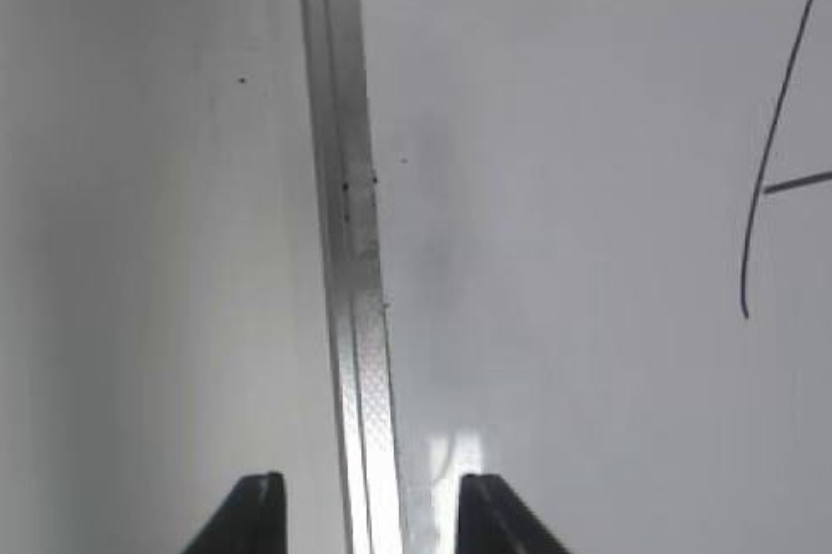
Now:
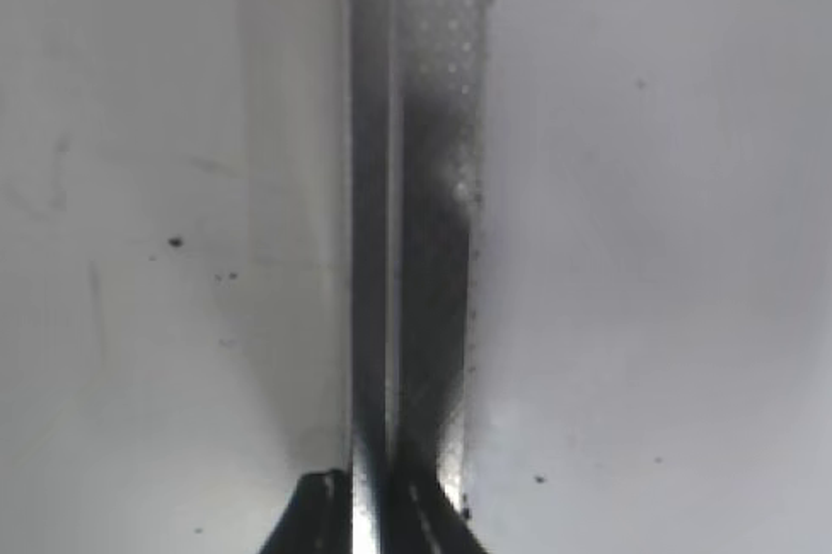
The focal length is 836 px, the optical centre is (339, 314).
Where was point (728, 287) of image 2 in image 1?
[466, 81]
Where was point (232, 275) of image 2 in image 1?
[270, 93]
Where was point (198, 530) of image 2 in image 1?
[258, 216]
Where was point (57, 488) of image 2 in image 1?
[196, 196]
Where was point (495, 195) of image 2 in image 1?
[370, 48]
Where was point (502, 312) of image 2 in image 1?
[378, 96]
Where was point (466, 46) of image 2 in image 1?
out of view
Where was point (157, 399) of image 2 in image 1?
[240, 150]
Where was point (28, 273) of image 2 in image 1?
[189, 96]
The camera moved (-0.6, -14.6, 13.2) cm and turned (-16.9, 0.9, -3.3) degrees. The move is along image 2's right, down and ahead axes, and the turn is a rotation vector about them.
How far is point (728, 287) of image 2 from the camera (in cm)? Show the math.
Same point in image 1: (466, 81)
Lens distortion: small
With the camera's turn undone = (466, 81) rotated by (16.9, -0.9, 3.3) degrees = (492, -208)
Shift in y = -208 - 287 = -495 px
Pixels from centre = -208 - 314 = -522 px
Depth = (focal length × move down - pixels from centre × move ahead) / shift = (836 × (-14.6) - (-522) × 13.2) / (-495) = (-12205.6 - (-6890.4)) / (-495) = -5315.2 / (-495) = 10.7 cm
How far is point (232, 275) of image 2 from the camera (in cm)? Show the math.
Same point in image 1: (270, 93)
Lens distortion: small
With the camera's turn undone = (270, 93) rotated by (16.9, -0.9, 3.3) degrees = (269, -208)
Shift in y = -208 - 275 = -483 px
Pixels from centre = -208 - 314 = -522 px
Depth = (focal length × move down - pixels from centre × move ahead) / shift = (836 × (-14.6) - (-522) × 13.2) / (-483) = (-12205.6 - (-6890.4)) / (-483) = -5315.2 / (-483) = 11.0 cm
